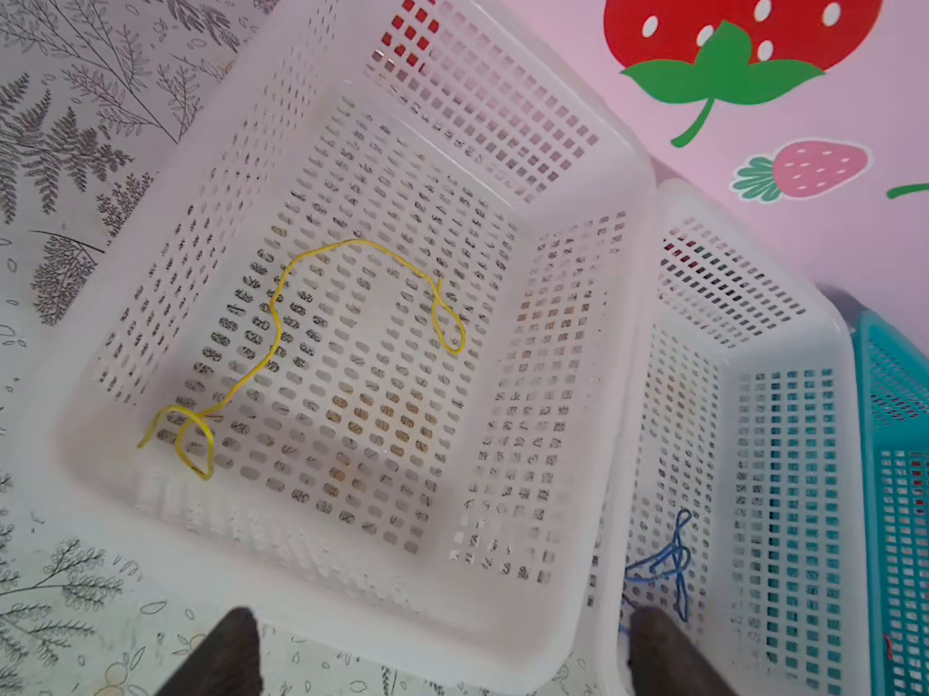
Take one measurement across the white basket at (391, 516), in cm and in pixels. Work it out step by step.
True size ≈ 26.5 cm
Edge pixels: (163, 173), (608, 471)
Size in pixels = √((608 − 163)² + (471 − 173)²) = 536 px
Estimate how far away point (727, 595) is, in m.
0.48
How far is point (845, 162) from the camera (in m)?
0.46
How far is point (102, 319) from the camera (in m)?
0.21
